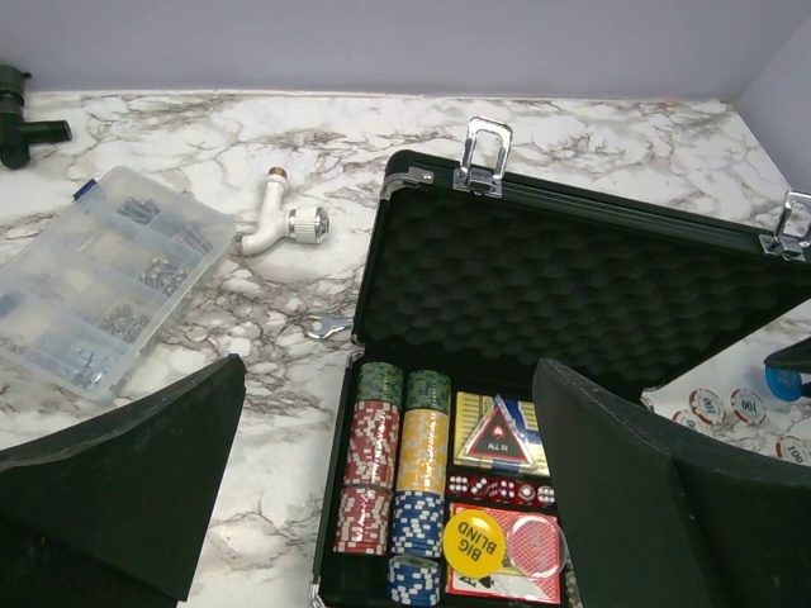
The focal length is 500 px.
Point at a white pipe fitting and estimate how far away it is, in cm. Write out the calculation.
Position in the image: (302, 224)
Edges: (260, 210), (325, 235)
Size in the image = √((325 − 260)² + (235 − 210)²) = 70 px
Real size ≈ 7.3 cm
Depth = focal length × real size ÷ size in the image = 500 × 7.3 ÷ 70 = 52.1 cm
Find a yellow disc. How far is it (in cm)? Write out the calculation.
Position in the image: (474, 545)
Edges: (467, 575), (480, 512)
Size in the image = √((480 − 467)² + (575 − 512)²) = 64 px
Real size ≈ 4.7 cm
Depth = focal length × real size ÷ size in the image = 500 × 4.7 ÷ 64 = 36.7 cm
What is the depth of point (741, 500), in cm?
5.8
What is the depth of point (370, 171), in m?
0.597
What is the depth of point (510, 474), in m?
0.429
